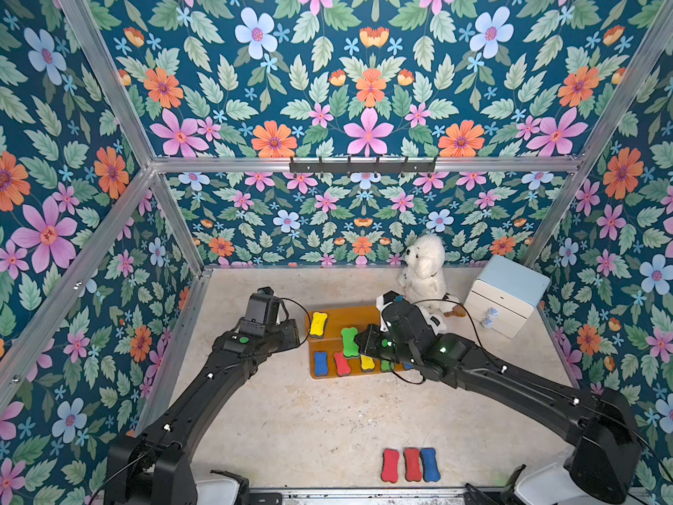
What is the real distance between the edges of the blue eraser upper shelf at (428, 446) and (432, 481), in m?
0.074
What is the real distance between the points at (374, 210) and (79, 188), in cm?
75.7
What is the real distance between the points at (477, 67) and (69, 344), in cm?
108.0
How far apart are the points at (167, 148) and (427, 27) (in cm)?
70.9
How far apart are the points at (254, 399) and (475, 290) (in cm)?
70.1
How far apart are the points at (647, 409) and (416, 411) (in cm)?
51.7
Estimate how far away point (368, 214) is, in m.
1.107
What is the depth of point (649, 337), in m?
0.775
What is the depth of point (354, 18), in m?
0.710
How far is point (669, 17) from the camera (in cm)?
69.2
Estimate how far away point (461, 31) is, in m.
0.729
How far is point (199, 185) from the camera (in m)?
1.018
